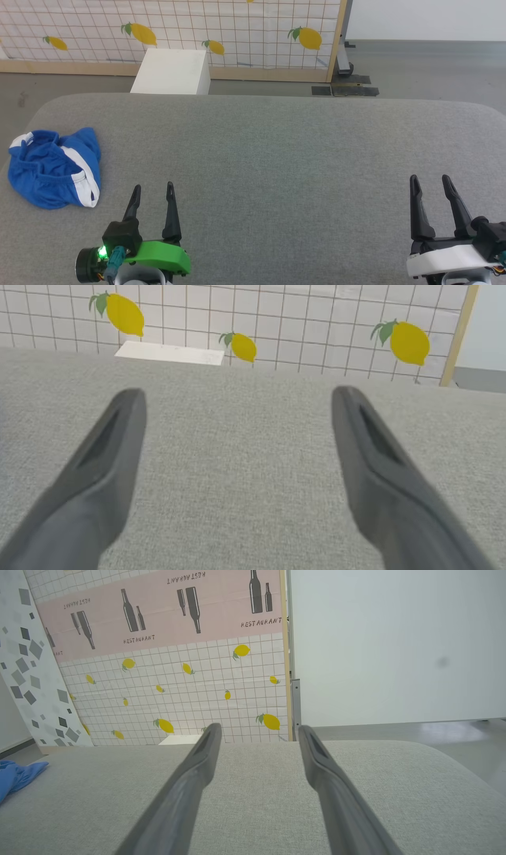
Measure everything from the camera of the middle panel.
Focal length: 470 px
what is distance of the spot at pixel (404,567) to the camera
(in millimeters) A rough figure will do. Just the number.
74
Estimate the camera's range to the spot at pixel (31,485). (in millimeters) A rough figure will do. Just the number.
296
From the viewpoint of this shot, is the spot at pixel (237,349) under 1500 mm away? (yes/no)
yes
the spot at pixel (306,482) further from lens than the spot at pixel (44,346)
(yes/no)
no
